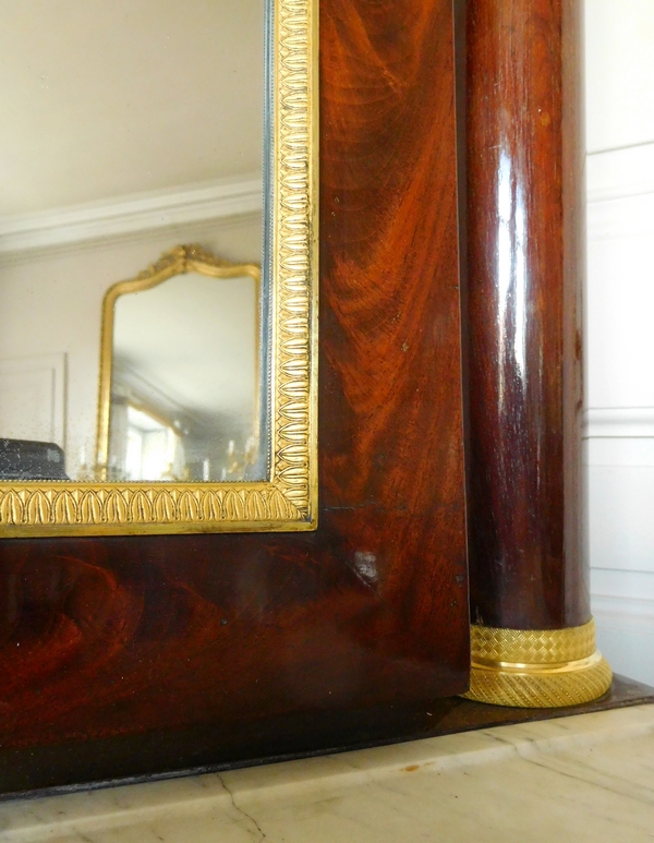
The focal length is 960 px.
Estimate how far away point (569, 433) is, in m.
0.719
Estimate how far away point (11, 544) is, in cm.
54.5
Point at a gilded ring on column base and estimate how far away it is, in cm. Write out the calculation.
Position in the image: (536, 666)
Opposite edges: (472, 665), (609, 667)
Span in the image = √((609 − 472)² + (667 − 665)²) = 137 px
Actual span ≈ 10.0 cm
Depth = focal length × actual span / span in the image = 960 × 10.0 / 137 = 70.1 cm
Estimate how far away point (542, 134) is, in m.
0.717
